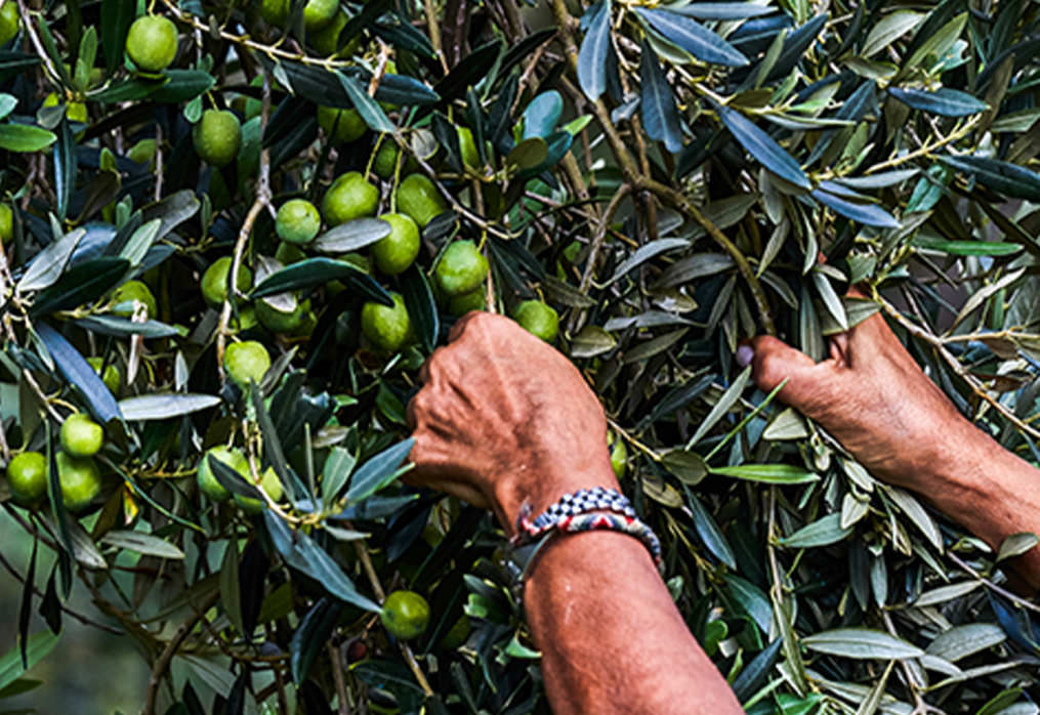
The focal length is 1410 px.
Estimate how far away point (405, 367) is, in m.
0.779
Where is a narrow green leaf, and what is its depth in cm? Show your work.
Position in the image: (321, 278)
Edges: (254, 288), (385, 289)
Apparent size = sqrt((385 - 254)^2 + (289 - 288)^2) = 131 px
Actual size ≈ 6.4 cm
Depth = focal length * actual size / apparent size = 1410 * 6.4 / 131 = 68.9 cm
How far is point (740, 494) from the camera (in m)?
0.852
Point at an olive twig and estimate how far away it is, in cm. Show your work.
Position in the image: (248, 224)
Edges: (222, 380), (266, 75)
Apparent size = sqrt((266 - 222)^2 + (380 - 75)^2) = 308 px
Actual size ≈ 15.9 cm
Depth = focal length * actual size / apparent size = 1410 * 15.9 / 308 = 72.8 cm
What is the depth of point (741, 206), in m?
0.806
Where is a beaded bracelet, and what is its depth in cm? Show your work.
Position in the image: (586, 518)
Edges: (516, 516), (652, 530)
Apparent size = sqrt((652 - 516)^2 + (530 - 516)^2) = 137 px
Actual size ≈ 6.7 cm
Depth = focal length * actual size / apparent size = 1410 * 6.7 / 137 = 69.0 cm
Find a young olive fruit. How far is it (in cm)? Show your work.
Position in the image: (397, 245)
Edges: (387, 275), (406, 216)
Apparent size = sqrt((406 - 387)^2 + (275 - 216)^2) = 62 px
Actual size ≈ 3.1 cm
Depth = focal length * actual size / apparent size = 1410 * 3.1 / 62 = 70.5 cm
